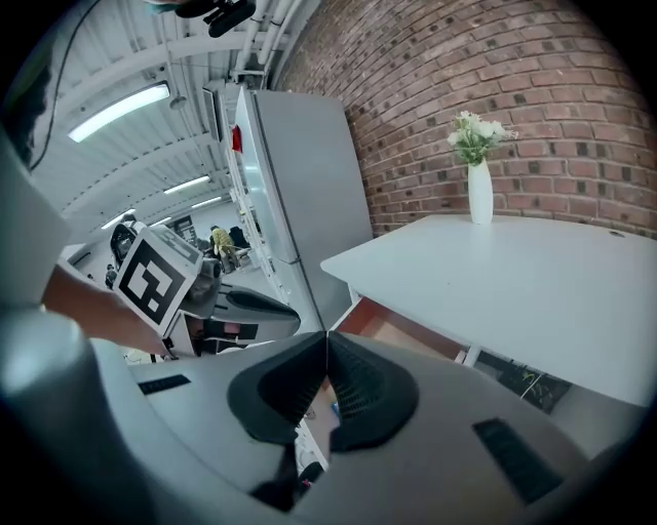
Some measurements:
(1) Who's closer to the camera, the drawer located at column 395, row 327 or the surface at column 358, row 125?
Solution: the drawer located at column 395, row 327
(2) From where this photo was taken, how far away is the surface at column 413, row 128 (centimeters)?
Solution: 52.6 cm
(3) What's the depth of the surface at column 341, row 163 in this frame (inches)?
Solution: 29.3 in
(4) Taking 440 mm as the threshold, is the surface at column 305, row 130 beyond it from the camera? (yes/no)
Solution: yes
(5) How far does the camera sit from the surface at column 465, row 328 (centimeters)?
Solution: 11.8 cm
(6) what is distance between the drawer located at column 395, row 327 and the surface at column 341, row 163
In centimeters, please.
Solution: 78.8 cm
